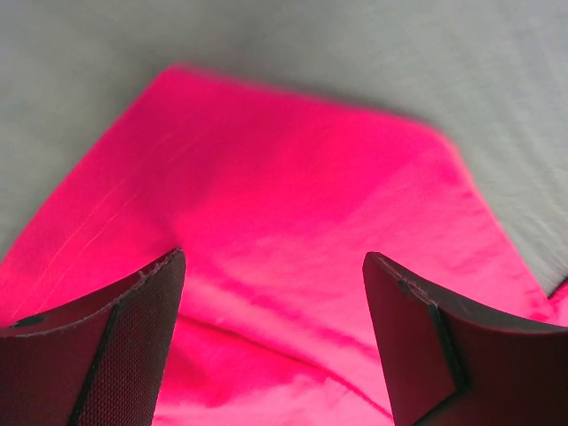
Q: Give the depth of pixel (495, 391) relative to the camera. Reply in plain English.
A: Close to 0.062 m.
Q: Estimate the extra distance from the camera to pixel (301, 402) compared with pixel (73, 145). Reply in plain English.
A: Depth difference is 0.140 m.
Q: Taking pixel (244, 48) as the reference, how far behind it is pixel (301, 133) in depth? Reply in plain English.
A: Just about 0.024 m.
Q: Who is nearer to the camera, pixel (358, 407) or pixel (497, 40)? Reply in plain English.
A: It looks like pixel (497, 40) is nearer.
